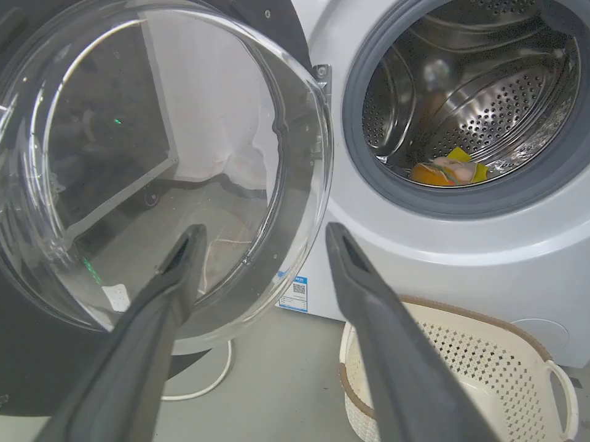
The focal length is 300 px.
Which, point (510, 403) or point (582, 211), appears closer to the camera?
point (582, 211)

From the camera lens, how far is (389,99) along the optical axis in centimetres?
76.9

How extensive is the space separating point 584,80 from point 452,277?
0.330m

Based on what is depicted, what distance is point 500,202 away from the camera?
0.467m

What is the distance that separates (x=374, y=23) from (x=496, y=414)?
2.154 feet

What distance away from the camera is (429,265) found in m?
0.538

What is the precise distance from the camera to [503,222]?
481 millimetres

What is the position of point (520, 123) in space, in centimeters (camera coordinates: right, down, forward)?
(48.5, -21.0, 66.2)

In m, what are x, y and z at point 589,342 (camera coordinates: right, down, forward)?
(0.513, 0.212, 0.537)

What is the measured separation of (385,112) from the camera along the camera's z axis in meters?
0.790

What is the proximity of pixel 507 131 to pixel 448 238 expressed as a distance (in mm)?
355

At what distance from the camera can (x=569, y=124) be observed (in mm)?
410

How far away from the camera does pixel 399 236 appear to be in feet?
1.780

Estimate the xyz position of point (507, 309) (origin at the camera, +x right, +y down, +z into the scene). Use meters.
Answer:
(0.367, 0.153, 0.542)

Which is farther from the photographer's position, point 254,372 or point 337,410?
point 254,372

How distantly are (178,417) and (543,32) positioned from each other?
1023 mm

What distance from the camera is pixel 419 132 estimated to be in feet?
2.635

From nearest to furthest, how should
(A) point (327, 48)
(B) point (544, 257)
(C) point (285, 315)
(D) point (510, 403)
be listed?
(A) point (327, 48) < (B) point (544, 257) < (D) point (510, 403) < (C) point (285, 315)

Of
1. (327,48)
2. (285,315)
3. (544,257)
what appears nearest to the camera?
(327,48)

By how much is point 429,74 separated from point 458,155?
0.667 feet

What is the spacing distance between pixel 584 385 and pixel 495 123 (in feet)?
1.818

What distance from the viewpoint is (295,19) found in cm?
32.0

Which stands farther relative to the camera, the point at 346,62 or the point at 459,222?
the point at 459,222
